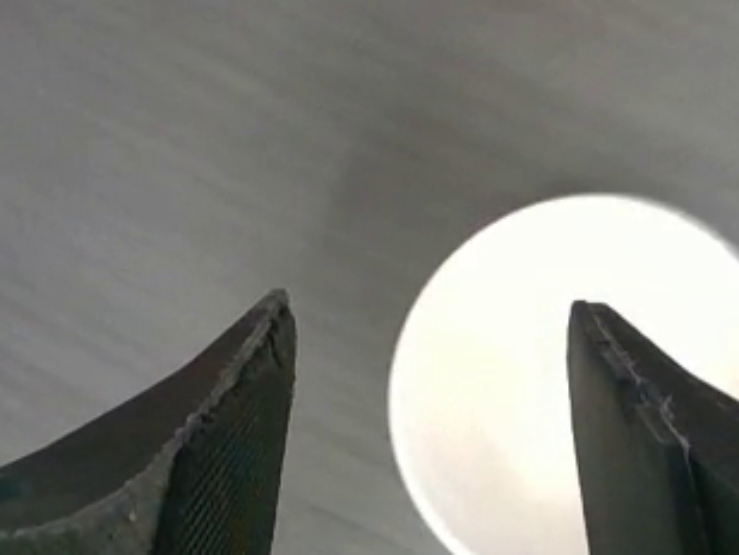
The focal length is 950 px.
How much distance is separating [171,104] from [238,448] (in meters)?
0.294

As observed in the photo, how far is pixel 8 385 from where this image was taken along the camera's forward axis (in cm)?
38.8

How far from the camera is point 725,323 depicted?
0.282 metres

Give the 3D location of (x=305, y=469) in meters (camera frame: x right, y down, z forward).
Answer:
(-0.023, 0.073, 0.372)

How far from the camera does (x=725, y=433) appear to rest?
0.089 metres

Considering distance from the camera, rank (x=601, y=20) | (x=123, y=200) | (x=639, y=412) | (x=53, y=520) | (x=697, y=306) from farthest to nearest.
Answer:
(x=123, y=200) > (x=601, y=20) > (x=697, y=306) > (x=639, y=412) > (x=53, y=520)

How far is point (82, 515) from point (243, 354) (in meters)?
0.050

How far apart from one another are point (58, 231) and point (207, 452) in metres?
0.314

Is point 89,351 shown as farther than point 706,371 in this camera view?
Yes

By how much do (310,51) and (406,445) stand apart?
173mm

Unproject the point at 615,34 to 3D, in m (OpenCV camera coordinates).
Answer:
(0.096, -0.095, 0.356)

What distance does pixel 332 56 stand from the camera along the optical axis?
37.1 centimetres

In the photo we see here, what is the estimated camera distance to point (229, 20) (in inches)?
14.86

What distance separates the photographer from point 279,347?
13.2cm

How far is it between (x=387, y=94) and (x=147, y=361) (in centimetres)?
14.0

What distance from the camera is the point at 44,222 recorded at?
1.269 feet

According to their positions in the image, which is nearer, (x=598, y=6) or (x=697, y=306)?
(x=697, y=306)

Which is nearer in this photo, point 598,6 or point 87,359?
point 598,6

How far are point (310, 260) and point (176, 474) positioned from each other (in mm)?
289

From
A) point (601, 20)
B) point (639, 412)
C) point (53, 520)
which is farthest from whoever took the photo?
point (601, 20)

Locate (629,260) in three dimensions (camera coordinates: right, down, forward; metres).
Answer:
(0.082, -0.005, 0.293)

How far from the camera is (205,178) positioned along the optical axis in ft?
1.240

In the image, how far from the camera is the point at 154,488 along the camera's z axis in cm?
7.8
